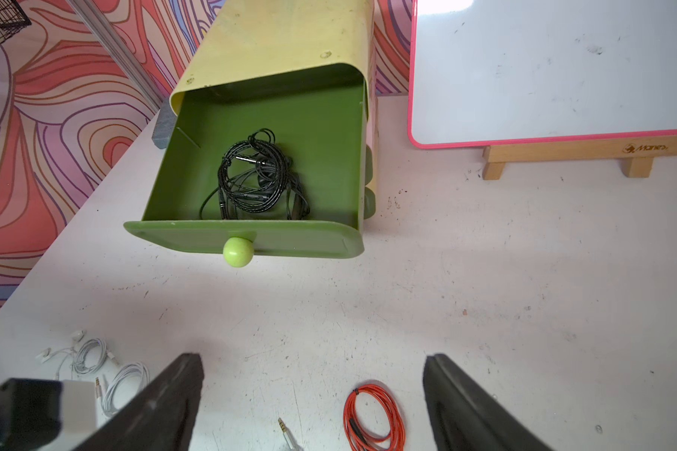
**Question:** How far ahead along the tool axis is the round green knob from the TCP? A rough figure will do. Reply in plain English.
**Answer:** The approach-axis offset between the TCP and the round green knob is 11 centimeters.

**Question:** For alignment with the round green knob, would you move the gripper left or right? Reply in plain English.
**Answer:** To line up with the round green knob, the gripper must shift left.

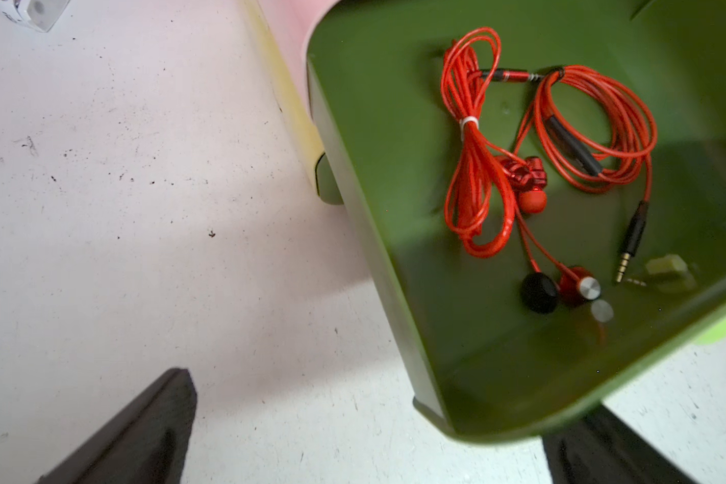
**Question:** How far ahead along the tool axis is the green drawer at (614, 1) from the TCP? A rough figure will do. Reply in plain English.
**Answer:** The approach-axis offset between the TCP and the green drawer at (614, 1) is 14 centimeters.

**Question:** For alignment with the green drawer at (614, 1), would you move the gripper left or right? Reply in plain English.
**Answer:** To line up with the green drawer at (614, 1), the gripper must shift right.

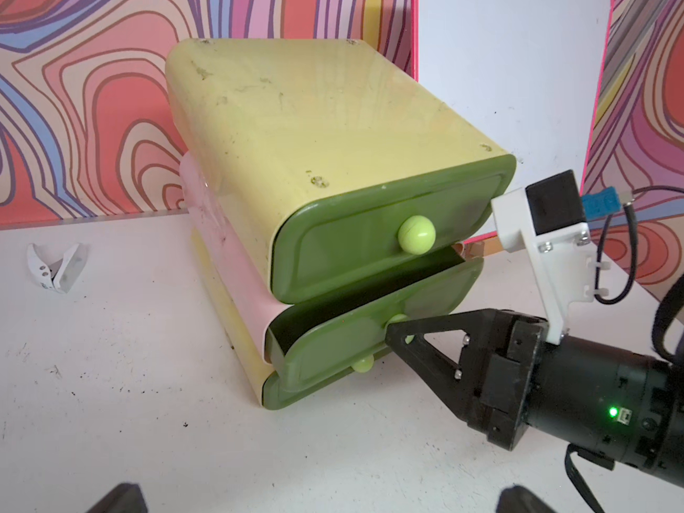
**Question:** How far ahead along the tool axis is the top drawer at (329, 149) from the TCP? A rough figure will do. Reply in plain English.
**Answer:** The approach-axis offset between the TCP and the top drawer is 16 centimeters.

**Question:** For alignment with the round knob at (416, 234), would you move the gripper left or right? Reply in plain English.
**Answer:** To line up with the round knob at (416, 234), the gripper must shift right.

